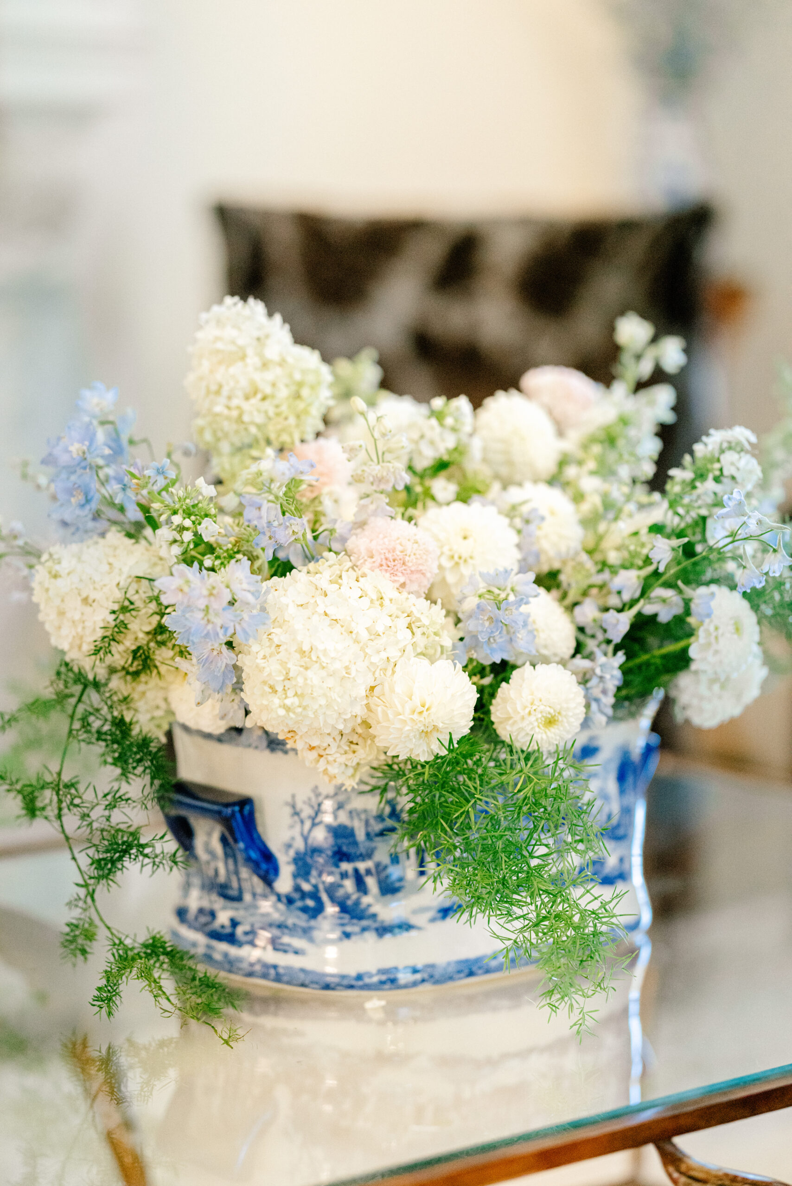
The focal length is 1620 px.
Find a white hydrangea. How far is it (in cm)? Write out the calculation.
Location: (333, 659)
Edges: (292, 742), (375, 574)
Span in the image = sqrt((375 - 292)^2 + (742 - 574)^2) = 187 px
Real span: about 11.9 cm
Depth = focal length * real span / span in the image = 1620 * 11.9 / 187 = 103.1 cm
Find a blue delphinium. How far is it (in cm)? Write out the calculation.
Location: (92, 464)
Edges: (83, 537), (101, 383)
Span in the image = sqrt((101 - 83)^2 + (537 - 383)^2) = 155 px
Real span: about 10.6 cm
Depth = focal length * real span / span in the image = 1620 * 10.6 / 155 = 110.8 cm
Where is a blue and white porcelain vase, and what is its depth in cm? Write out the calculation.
Location: (344, 866)
Edges: (188, 877), (640, 848)
Span in the image = sqrt((640 - 188)^2 + (877 - 848)^2) = 453 px
Real span: about 31.8 cm
Depth = focal length * real span / span in the image = 1620 * 31.8 / 453 = 113.7 cm
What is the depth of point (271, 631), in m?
1.032
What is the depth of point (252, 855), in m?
1.137
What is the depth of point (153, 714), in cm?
117.2
